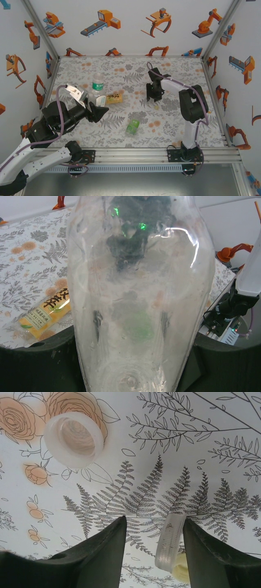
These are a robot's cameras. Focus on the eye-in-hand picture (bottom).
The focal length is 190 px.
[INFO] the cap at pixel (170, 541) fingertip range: 24 mm
